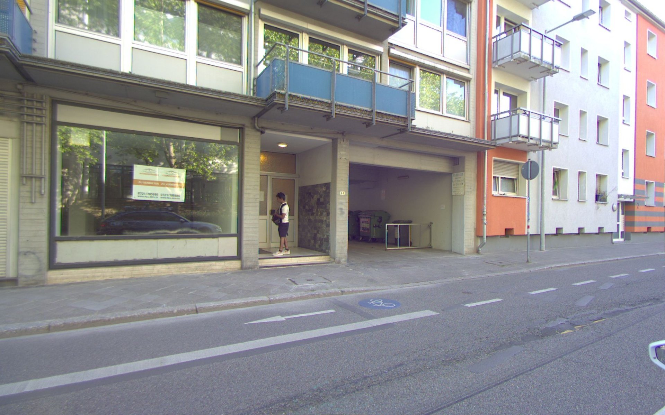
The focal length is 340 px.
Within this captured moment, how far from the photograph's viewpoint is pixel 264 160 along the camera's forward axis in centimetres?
1096

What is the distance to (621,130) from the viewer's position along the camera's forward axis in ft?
60.1

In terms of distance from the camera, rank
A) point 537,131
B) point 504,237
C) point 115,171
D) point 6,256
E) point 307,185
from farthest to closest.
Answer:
1. point 115,171
2. point 504,237
3. point 537,131
4. point 307,185
5. point 6,256

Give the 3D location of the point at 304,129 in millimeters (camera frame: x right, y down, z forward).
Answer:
(-792, -2039, 8979)

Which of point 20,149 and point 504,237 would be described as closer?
point 20,149

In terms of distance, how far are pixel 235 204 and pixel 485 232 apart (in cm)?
924

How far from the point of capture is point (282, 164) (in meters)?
11.3

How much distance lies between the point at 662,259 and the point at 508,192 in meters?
5.41

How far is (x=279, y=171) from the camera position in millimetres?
11177

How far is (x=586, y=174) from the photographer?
16245 mm

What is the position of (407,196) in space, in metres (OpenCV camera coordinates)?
(3.14, -0.55, 14.78)

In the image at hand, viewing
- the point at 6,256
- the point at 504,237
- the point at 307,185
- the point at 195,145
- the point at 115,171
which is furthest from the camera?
the point at 115,171

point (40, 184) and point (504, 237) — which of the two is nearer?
point (40, 184)

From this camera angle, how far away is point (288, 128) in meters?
8.76

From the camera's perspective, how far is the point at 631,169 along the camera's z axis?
1876 cm

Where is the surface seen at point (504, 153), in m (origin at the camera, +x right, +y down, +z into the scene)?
(6.51, -2.08, 13.07)

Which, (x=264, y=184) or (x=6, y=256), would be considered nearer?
(x=6, y=256)

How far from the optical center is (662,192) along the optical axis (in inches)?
836

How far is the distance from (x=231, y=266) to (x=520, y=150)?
11.8 m

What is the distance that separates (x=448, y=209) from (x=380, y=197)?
4.18 meters

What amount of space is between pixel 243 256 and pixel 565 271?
28.0 feet

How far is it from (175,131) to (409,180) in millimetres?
9831

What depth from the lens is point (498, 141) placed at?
12373mm
